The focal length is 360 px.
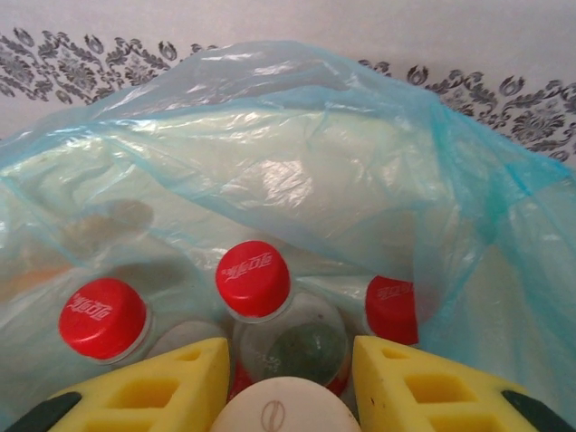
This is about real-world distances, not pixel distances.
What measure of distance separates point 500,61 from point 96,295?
25.3 centimetres

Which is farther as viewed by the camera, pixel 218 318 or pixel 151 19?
pixel 151 19

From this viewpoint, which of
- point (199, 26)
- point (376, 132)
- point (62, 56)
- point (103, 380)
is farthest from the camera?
point (62, 56)

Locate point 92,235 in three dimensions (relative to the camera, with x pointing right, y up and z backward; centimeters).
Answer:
(-7.2, -0.7, -13.0)

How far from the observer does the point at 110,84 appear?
298 millimetres

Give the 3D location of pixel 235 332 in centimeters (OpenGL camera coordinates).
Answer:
(-2.4, -5.5, -16.7)

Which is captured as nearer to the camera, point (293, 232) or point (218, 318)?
point (293, 232)

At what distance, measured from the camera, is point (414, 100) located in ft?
0.356

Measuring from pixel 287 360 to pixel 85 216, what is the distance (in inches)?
4.23

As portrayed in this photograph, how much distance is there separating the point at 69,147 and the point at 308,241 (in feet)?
0.281

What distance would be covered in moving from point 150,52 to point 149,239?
7.19 inches

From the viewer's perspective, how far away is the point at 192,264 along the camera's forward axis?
16.0cm

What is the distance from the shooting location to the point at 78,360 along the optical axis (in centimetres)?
14.6

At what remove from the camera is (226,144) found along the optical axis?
11.6 cm

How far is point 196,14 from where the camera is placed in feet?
0.764

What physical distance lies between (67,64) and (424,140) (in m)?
0.304

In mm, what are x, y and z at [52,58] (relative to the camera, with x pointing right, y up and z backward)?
(-191, 128, -287)

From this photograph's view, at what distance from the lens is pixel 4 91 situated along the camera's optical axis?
331 millimetres

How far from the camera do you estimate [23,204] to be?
10.8 cm

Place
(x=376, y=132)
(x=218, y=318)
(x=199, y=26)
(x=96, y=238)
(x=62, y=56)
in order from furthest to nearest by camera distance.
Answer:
(x=62, y=56)
(x=199, y=26)
(x=218, y=318)
(x=96, y=238)
(x=376, y=132)

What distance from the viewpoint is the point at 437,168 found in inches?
4.24

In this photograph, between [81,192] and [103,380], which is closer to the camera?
[103,380]

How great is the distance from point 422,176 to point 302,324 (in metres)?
0.091
